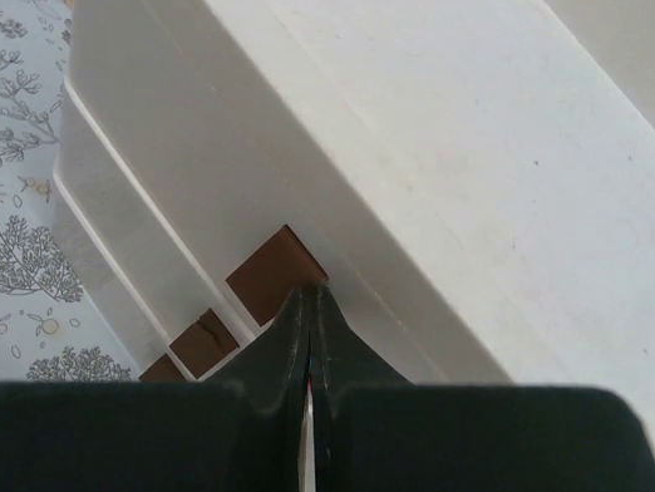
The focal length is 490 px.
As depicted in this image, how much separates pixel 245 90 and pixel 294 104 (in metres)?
0.015

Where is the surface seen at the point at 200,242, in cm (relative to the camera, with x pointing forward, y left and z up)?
(18.5, 4.8, 0.1)

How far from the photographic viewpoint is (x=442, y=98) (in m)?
0.163

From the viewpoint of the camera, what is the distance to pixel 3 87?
1.122 feet

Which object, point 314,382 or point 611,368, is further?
point 611,368

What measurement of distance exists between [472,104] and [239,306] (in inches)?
4.36

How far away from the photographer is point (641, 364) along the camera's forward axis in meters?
0.155

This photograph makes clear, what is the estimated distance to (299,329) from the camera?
0.107m

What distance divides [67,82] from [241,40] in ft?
0.396

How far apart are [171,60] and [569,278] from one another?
140mm

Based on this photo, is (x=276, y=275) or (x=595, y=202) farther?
(x=595, y=202)

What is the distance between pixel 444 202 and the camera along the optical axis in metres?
0.144

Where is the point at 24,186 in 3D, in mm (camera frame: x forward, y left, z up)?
(322, 203, 40)

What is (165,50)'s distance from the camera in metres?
0.146

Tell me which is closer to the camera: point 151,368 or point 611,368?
point 611,368

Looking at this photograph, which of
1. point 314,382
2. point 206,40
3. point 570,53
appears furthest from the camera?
point 570,53

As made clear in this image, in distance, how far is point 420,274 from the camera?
0.385 feet

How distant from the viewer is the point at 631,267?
0.175m

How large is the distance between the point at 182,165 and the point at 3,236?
0.680 feet

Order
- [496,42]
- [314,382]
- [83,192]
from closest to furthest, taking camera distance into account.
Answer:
[314,382] → [496,42] → [83,192]

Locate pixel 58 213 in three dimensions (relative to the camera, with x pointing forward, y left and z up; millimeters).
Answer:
(286, 160, 19)

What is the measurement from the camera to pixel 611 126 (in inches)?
8.31

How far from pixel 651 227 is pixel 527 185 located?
6.6 cm
